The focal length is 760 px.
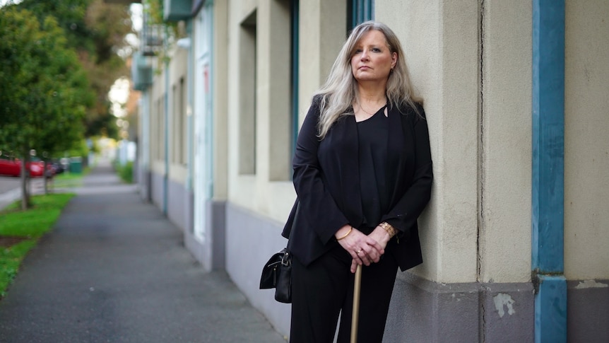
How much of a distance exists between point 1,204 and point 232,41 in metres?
16.2

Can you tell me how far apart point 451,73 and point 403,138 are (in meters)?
0.44

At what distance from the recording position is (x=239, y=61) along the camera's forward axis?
8695 mm

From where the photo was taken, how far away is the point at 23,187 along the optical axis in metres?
19.5

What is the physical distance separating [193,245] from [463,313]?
7841 mm

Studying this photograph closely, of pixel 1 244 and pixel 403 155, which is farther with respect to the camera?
pixel 1 244

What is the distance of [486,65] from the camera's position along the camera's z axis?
370 cm

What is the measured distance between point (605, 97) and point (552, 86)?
36 cm

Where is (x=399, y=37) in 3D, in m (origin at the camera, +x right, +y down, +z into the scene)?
(0.53, -0.74, 4.23)

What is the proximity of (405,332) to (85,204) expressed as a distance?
19249 mm

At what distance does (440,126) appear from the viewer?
3.67 m

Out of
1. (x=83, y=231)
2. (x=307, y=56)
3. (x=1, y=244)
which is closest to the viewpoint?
(x=307, y=56)

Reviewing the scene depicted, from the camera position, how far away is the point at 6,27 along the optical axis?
11.7 metres

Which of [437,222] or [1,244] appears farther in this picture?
[1,244]

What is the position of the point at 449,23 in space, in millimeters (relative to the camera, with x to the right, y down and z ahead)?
(701, -713, 3691)

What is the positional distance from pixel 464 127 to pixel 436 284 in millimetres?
771

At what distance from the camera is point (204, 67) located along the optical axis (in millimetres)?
10805

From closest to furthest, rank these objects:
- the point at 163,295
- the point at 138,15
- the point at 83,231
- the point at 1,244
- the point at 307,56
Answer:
the point at 307,56
the point at 163,295
the point at 1,244
the point at 83,231
the point at 138,15

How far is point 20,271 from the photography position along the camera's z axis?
9.61m

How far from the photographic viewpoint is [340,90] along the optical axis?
358 centimetres

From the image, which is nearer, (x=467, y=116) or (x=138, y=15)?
(x=467, y=116)

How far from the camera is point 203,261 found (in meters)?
10.2

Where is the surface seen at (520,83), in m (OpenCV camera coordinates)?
(1.04, -0.42, 3.70)
